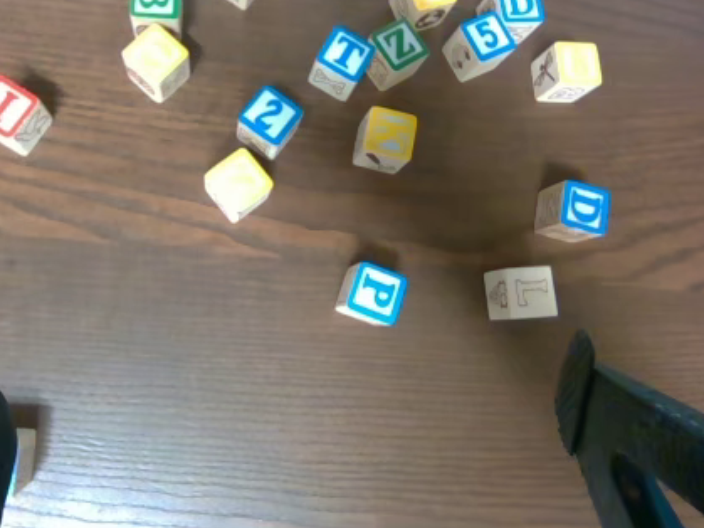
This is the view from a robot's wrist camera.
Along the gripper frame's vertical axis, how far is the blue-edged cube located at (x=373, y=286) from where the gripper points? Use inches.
Down: 3.7 in
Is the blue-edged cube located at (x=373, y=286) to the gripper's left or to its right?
Right
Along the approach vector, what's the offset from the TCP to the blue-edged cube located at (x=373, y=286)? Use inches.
8.0 in
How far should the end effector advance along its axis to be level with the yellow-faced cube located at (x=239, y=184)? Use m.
0.230 m
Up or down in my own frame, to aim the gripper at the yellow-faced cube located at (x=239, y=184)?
Down
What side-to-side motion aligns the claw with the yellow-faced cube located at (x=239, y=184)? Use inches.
Left: 0.9 in
